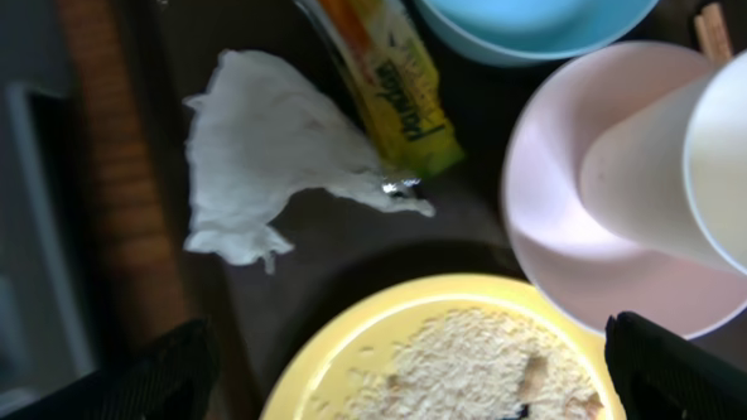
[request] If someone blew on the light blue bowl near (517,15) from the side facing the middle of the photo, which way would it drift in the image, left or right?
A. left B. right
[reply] B
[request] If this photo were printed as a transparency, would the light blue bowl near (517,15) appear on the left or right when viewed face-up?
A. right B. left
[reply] A
